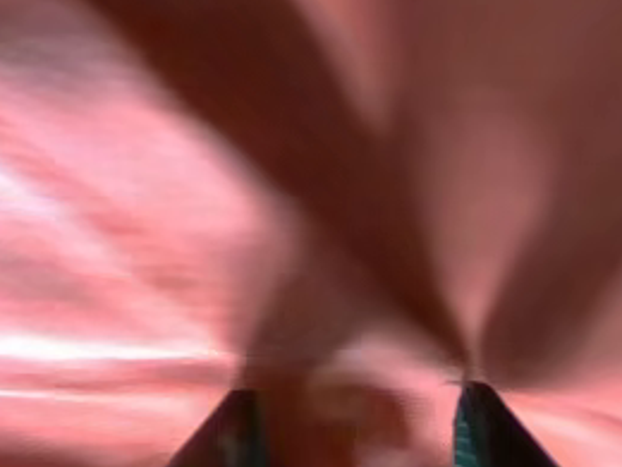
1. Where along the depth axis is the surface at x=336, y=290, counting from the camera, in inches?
3.6 in
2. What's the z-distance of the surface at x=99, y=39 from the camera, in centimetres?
7.7 cm
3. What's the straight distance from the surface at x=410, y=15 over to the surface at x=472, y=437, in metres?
0.044 m
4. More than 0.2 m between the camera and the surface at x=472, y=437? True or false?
false
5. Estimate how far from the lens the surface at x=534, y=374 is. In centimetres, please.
9.6 cm
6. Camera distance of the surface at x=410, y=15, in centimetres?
7.5 cm
